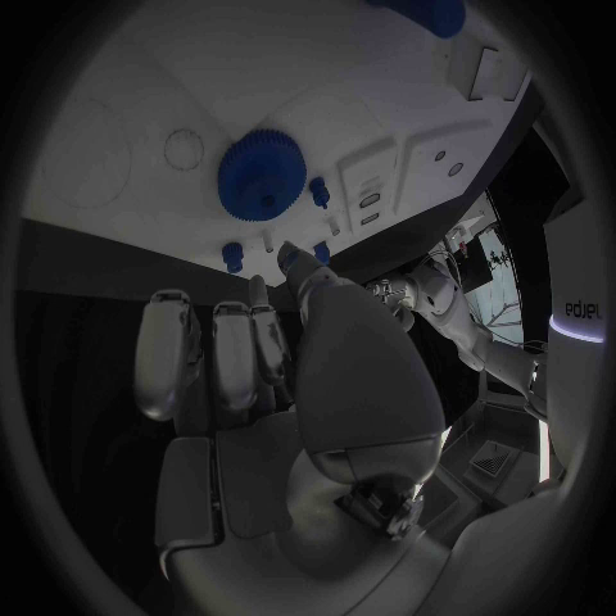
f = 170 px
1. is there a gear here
Yep.
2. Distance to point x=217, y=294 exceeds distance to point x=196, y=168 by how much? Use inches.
About 6.7 inches.
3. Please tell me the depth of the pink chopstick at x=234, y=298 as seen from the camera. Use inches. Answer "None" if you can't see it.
None
